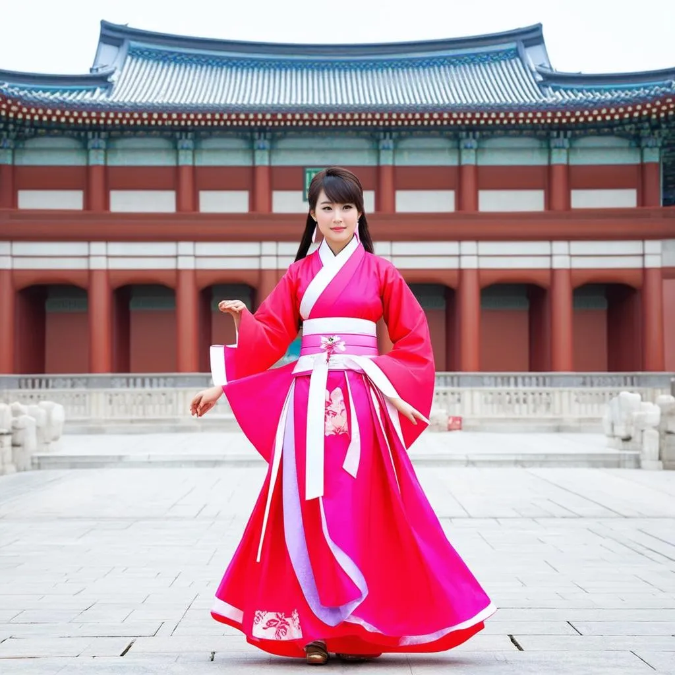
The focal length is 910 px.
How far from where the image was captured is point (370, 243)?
3768 mm

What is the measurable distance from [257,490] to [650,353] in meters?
14.2

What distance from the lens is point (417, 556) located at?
10.8 ft

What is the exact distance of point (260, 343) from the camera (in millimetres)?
3596

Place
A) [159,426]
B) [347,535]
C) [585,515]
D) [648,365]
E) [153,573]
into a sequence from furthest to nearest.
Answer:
[648,365]
[159,426]
[585,515]
[153,573]
[347,535]

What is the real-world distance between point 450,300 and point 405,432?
1918 centimetres

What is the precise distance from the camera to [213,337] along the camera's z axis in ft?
75.8

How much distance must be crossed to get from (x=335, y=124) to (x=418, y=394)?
17.6m

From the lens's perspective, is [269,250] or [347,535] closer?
[347,535]

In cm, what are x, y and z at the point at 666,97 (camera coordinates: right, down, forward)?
(695, -506, 1919)

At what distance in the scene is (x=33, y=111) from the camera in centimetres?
1947

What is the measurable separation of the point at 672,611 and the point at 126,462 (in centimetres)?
838

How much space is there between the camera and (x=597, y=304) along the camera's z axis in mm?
22844

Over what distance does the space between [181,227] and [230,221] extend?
1132 mm

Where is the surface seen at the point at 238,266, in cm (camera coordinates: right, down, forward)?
(-227, -163, 2097)

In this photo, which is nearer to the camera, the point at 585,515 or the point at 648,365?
the point at 585,515

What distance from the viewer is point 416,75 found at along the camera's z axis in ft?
82.2

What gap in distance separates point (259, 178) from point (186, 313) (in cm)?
358

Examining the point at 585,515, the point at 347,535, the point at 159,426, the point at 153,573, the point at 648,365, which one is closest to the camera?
the point at 347,535

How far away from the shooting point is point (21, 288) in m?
21.0

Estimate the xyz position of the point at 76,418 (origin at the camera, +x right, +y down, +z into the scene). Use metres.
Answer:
(-4.92, 1.53, 17.11)

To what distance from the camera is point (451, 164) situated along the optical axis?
21.5m

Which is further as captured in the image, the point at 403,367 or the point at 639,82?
the point at 639,82
